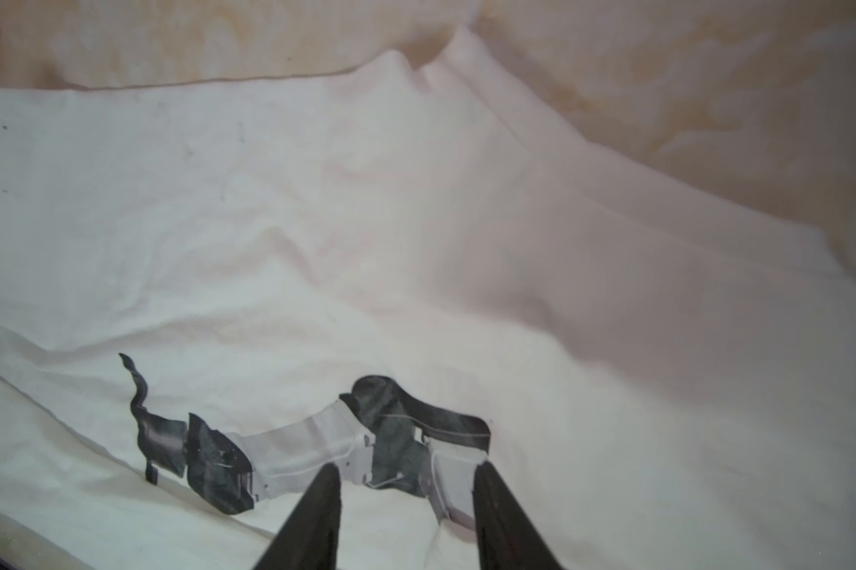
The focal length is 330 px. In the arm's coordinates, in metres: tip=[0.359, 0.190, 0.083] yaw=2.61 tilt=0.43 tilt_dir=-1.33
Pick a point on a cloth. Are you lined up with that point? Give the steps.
Cloth: at (293, 203)
Going straight down, the gripper lands at: (444, 378)
Error right in the image ≈ -0.079 m
Error up in the image ≈ 0.079 m
Image right, in the arm's axes = (cos(yaw), sin(yaw)) = (cos(2.61), sin(2.61)) = (-0.862, 0.507)
Image up, in the arm's axes = (-sin(yaw), cos(yaw)) = (-0.507, -0.862)
Move = error right × image right + error up × image up = -0.079 × (-0.862, 0.507) + 0.079 × (-0.507, -0.862) = (0.028, -0.108) m
Target = tip + move = (0.359, 0.190) + (0.028, -0.108) = (0.387, 0.082) m
Distance to move = √(0.028² + (-0.108)²) = 0.112 m
Lined up (within 0.02 m)? 0.112 ≥ 0.02, so no
